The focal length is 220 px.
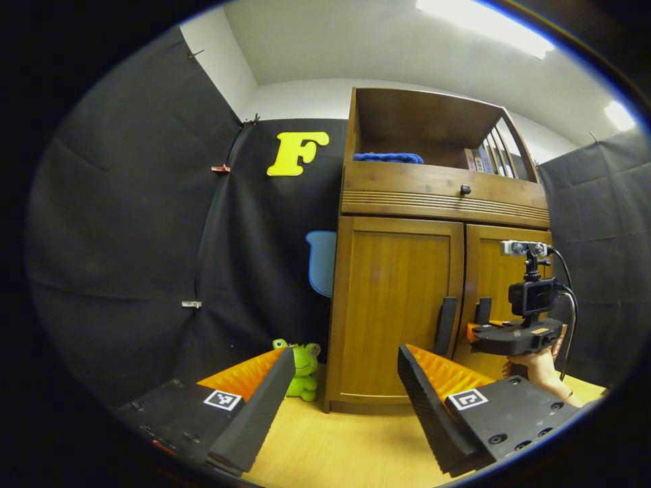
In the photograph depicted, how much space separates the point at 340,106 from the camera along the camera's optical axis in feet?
3.617

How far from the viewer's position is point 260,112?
43.59 inches

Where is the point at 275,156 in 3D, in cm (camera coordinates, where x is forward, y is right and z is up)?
(101.7, -26.3, 50.7)

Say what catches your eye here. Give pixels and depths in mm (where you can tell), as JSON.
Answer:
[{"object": "blue cloth", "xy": [388, 157], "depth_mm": 525}, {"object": "pale wood floor", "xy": [346, 447]}, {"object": "wooden shoe cabinet", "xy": [413, 197], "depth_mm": 448}, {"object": "green plush frog", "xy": [304, 369], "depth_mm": 526}]

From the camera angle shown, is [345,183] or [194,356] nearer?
[345,183]

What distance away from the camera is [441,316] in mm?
365

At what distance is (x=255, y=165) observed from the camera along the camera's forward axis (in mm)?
1006

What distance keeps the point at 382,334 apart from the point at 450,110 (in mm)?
895

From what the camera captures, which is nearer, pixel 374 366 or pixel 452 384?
pixel 452 384

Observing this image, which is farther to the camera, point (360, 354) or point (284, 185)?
point (284, 185)

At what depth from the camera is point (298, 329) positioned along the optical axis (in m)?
0.893

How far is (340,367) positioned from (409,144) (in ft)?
3.359

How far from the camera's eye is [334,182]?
3.203 feet

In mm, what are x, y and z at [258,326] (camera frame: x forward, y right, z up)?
(895, -311, -422)

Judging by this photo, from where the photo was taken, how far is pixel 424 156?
32.79 inches

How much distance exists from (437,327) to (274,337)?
0.742 metres

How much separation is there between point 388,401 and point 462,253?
0.453 metres

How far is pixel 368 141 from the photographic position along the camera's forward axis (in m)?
0.919
